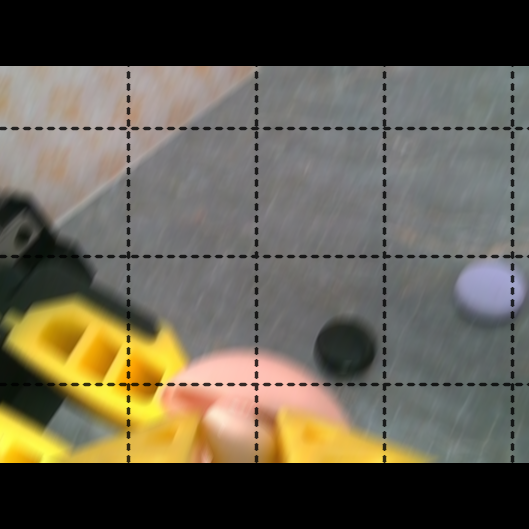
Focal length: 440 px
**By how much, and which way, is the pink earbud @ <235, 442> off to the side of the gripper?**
Left 1 millimeter.

